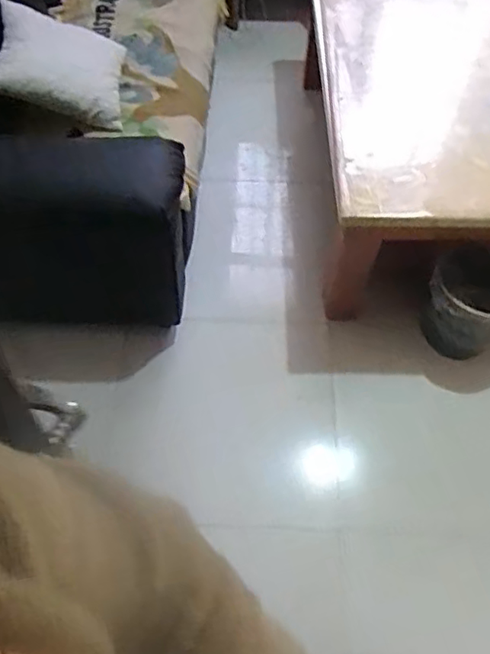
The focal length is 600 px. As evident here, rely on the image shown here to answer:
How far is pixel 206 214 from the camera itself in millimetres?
1962

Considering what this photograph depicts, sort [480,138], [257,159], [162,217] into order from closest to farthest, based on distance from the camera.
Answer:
[162,217], [480,138], [257,159]

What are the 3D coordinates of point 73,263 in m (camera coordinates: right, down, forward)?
(-0.435, -0.161, 1.520)

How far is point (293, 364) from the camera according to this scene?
5.681 ft

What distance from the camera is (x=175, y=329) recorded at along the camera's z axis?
5.546 ft

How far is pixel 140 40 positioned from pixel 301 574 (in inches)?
58.04

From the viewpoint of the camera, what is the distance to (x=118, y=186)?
136.2cm

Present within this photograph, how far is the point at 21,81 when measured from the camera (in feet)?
4.415

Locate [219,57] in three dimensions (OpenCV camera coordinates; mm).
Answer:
(-100, -1072, 2359)

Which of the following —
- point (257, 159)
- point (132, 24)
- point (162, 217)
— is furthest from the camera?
point (257, 159)

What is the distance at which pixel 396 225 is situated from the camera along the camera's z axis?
1.374 m

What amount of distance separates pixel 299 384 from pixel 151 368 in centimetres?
42.4

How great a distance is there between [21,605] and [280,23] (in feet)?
8.221

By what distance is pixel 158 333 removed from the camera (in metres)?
1.692

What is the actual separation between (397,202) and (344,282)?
1.171 ft

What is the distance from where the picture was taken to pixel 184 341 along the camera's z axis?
1.737 meters

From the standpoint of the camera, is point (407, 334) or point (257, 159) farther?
point (257, 159)

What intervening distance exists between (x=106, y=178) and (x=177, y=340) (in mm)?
533

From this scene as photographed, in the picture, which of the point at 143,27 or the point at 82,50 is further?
the point at 143,27

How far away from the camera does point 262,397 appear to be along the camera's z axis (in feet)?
5.642

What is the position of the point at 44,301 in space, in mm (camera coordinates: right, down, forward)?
(-533, -67, 1599)

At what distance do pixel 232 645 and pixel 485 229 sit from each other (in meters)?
1.222

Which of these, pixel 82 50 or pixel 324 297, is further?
pixel 324 297
